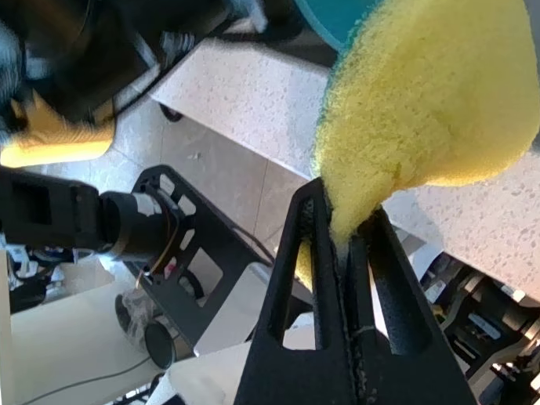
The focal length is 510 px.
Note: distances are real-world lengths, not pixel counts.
Between pixel (505, 311) and pixel (490, 316), the distance is 1.3 inches.
Along the camera's viewing axis, pixel (505, 311) is 40.7 inches out.
Pixel (244, 204) lies at roughly 73.9 inches from the camera.
Pixel (204, 151) sits deeper in the scene than pixel (490, 316), by 37.7 inches.
